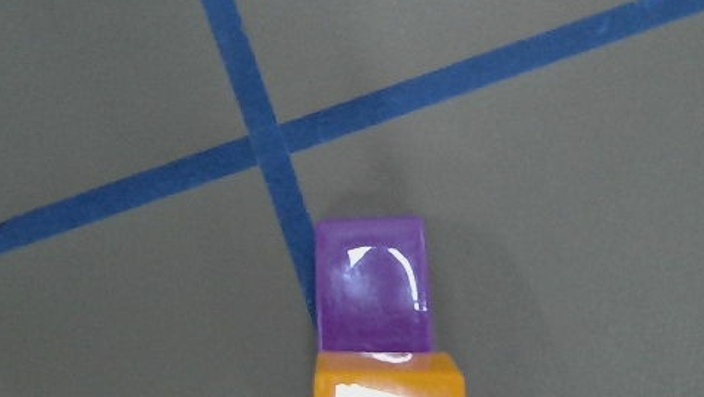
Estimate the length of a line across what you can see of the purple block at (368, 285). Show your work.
Actual span ≈ 3.1 cm
Endpoints: (316, 287), (429, 284)
Span in pixels = √((429 - 316)² + (287 - 284)²) = 113 px
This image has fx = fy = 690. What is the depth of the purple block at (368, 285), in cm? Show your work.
Distance = focal length · actual span / span in pixels = 690 · 3.1 / 113 = 18.9 cm
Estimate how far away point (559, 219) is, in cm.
21.3
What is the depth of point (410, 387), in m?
0.149
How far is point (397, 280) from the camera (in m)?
0.185
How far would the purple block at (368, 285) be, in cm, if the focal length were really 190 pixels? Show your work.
Distance = focal length · actual span / span in pixels = 190 · 3.1 / 113 = 5.2 cm
